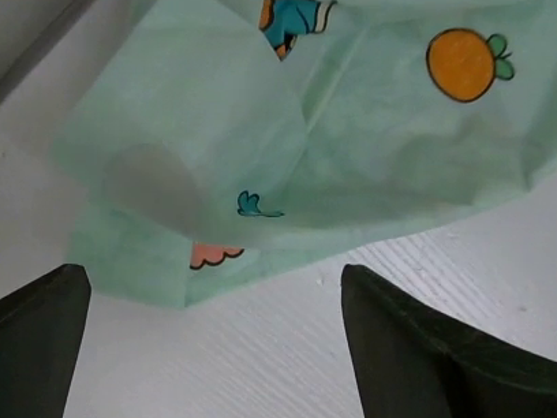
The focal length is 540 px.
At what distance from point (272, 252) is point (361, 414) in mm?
97

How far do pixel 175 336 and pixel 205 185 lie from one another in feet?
0.339

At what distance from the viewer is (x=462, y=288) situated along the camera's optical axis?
28.3 cm

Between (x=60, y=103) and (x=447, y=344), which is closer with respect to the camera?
(x=447, y=344)

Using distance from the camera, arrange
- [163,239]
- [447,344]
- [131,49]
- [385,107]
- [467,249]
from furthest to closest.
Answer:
[467,249], [385,107], [163,239], [131,49], [447,344]

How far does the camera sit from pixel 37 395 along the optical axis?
109mm

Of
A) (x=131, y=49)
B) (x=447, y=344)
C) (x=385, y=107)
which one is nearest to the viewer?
(x=447, y=344)

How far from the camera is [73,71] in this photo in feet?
0.800

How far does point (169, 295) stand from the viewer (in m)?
0.250

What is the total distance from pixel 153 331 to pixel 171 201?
0.317ft

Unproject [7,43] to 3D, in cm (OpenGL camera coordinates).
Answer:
(-12.7, 7.8, -24.1)

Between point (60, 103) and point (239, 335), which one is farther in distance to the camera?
point (239, 335)

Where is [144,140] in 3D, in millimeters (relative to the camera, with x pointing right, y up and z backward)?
(-45, 23, -176)

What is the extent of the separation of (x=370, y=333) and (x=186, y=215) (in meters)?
0.091

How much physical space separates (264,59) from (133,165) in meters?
0.061

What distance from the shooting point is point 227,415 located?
266mm

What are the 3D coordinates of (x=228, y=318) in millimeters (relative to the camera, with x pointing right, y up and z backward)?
(-25, -54, -263)

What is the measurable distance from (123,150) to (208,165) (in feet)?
0.097

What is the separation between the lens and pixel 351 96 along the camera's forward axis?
25.0 centimetres

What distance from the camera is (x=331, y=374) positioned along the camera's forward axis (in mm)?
273

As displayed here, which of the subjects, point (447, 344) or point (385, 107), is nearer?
point (447, 344)

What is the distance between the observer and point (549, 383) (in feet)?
0.227

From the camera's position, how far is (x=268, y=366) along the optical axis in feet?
0.878
